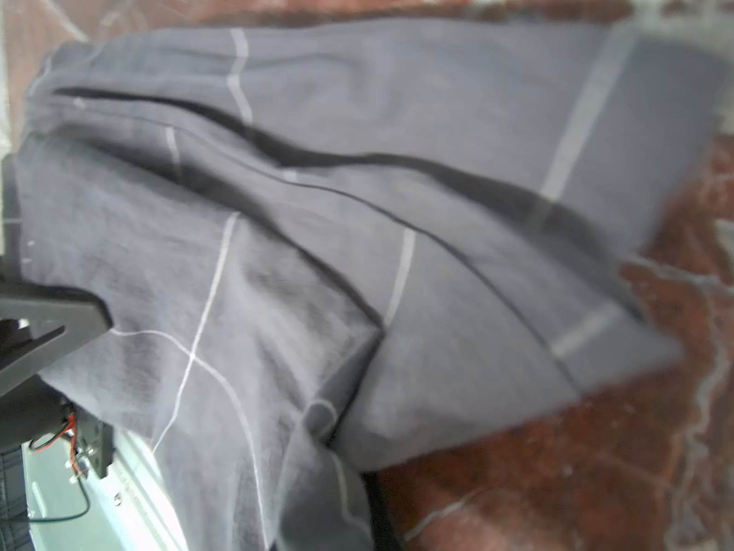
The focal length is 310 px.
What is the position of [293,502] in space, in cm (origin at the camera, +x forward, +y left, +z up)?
(7.2, 1.8, -5.0)

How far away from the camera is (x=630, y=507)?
8.3 centimetres

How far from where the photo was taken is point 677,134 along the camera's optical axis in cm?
6.9

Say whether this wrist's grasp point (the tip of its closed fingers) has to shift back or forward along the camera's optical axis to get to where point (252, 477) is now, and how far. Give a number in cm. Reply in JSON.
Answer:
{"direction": "forward", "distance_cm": 2.6}

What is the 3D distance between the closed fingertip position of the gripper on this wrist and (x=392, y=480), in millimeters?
34

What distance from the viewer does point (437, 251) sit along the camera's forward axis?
0.084 meters

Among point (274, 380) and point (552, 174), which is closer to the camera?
point (552, 174)

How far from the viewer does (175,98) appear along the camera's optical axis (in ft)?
0.414

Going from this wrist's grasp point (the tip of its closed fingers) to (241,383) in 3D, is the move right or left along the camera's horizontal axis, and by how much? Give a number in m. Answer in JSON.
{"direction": "left", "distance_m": 0.042}

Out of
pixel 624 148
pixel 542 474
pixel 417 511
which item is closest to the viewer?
pixel 624 148

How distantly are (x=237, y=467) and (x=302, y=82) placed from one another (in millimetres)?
141

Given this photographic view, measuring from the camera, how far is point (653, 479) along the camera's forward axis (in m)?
0.081

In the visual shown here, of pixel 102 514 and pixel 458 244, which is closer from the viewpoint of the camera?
pixel 458 244

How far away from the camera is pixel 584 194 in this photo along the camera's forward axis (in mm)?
76

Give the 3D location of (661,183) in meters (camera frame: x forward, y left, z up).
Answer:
(0.072, -0.062, 0.018)

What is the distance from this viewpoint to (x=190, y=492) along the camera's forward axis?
141 mm

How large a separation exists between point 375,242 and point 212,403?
0.105 metres

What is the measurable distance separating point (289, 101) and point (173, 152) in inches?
2.52

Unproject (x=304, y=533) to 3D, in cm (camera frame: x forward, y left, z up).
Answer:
(6.1, 1.3, -4.8)

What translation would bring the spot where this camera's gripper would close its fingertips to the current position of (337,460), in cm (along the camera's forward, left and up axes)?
(-0.9, -0.1, 0.3)

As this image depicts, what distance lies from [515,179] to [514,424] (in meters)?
0.064

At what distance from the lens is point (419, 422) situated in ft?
0.320

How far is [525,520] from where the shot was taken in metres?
0.096

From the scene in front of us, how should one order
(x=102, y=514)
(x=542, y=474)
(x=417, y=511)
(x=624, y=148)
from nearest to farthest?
(x=624, y=148), (x=542, y=474), (x=417, y=511), (x=102, y=514)

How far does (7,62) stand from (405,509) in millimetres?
610

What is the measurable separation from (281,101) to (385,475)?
0.131 m

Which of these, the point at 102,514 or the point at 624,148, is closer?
the point at 624,148
